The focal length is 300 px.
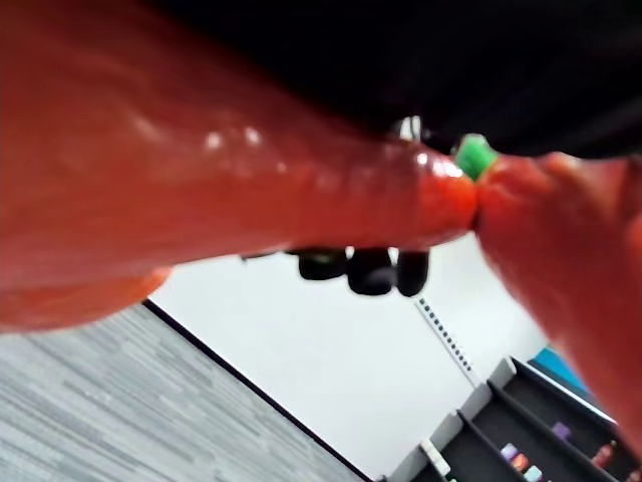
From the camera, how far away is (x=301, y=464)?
48.73 inches

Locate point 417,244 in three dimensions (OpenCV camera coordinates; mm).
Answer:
(30, -2, 103)

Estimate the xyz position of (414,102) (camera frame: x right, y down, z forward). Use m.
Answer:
(0.017, -0.030, 0.061)

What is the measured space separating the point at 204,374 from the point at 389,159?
1.283 metres

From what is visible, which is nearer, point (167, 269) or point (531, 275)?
point (167, 269)

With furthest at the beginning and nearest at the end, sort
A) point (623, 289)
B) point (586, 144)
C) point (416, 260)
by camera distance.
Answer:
point (416, 260)
point (623, 289)
point (586, 144)

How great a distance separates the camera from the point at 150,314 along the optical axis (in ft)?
3.792

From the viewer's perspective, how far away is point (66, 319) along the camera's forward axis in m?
0.064

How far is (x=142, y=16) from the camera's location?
0.041 m

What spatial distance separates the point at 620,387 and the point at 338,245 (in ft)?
0.297

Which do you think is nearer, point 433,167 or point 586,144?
point 586,144

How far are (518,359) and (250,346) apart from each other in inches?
61.75

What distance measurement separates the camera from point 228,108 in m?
0.050

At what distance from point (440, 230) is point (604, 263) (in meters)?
0.044

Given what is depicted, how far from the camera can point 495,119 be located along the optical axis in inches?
2.40

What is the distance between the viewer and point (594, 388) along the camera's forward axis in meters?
0.095

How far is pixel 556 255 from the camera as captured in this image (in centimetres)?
9.1

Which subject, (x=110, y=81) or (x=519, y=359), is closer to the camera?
(x=110, y=81)

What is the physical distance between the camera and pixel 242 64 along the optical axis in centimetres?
5.1

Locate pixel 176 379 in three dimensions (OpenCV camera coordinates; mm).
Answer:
(-525, 440, 1040)

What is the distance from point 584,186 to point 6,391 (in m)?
0.985

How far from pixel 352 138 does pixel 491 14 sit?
31 millimetres

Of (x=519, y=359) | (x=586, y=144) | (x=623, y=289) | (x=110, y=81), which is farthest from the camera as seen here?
(x=519, y=359)
